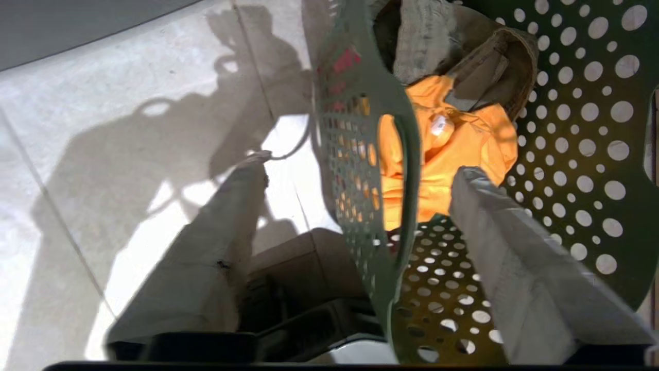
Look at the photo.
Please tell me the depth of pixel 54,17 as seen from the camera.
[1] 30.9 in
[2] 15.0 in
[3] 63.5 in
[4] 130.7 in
2
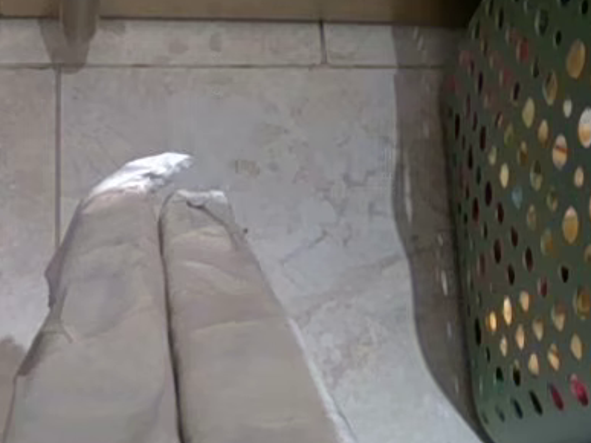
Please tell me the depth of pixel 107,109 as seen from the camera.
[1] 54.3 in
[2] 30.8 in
2
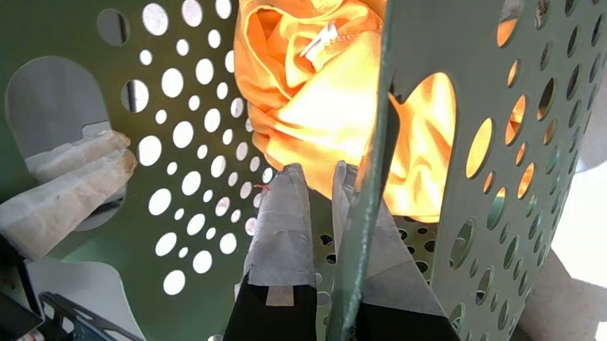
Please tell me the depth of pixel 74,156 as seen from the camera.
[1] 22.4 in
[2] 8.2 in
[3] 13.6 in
2
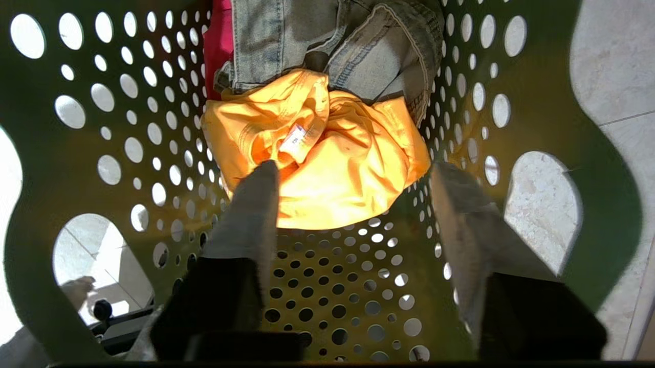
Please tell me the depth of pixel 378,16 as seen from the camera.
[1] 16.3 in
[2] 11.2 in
2
